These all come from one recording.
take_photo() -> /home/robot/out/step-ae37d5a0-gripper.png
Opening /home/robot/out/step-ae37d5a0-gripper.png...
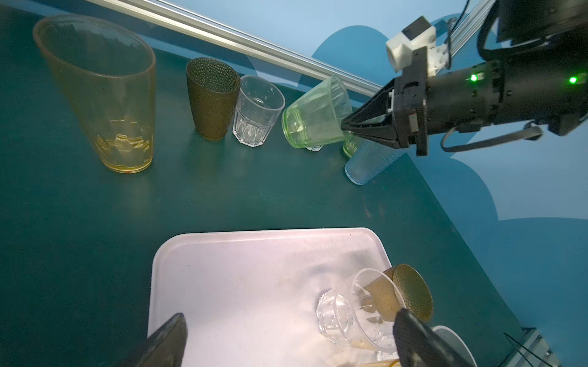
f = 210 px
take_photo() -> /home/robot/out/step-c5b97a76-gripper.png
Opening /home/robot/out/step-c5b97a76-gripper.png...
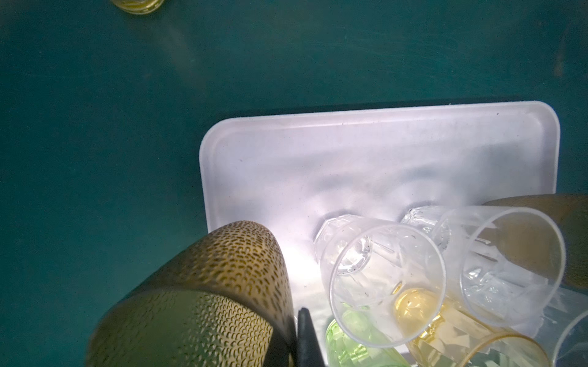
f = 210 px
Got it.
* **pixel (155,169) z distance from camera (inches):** 7.8
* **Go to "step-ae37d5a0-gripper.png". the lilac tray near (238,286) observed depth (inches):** 10.3
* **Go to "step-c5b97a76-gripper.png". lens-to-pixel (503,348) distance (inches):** 6.3
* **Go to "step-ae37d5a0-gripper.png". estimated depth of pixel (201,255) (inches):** 10.2
